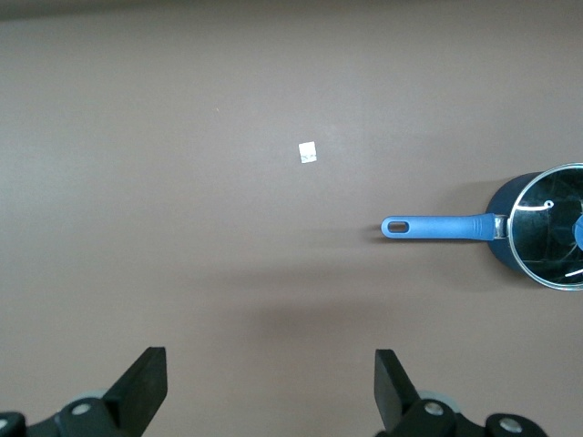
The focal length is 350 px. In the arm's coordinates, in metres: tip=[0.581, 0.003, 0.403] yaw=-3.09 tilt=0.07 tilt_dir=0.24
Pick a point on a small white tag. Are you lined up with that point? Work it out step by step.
Small white tag: pixel (309, 153)
Going straight down, the gripper lands at: (305, 235)
Error right in the picture ≈ 0.008 m
Error up in the picture ≈ 0.131 m
Picture right, in the arm's axes = (cos(yaw), sin(yaw)) = (cos(-3.09), sin(-3.09)) = (-0.999, -0.052)
Picture up, in the arm's axes = (-sin(yaw), cos(yaw)) = (0.052, -0.999)
Move = error right × picture right + error up × picture up = 0.008 × (-0.999, -0.052) + 0.131 × (0.052, -0.999) = (-0.001, -0.131) m
Goal = tip + move = (0.581, 0.003) + (-0.001, -0.131) = (0.580, -0.128) m
Length of the move = √((-0.001)² + (-0.131)²) = 0.131 m
Lined up (within 0.02 m)? 0.131 ≥ 0.02, so no
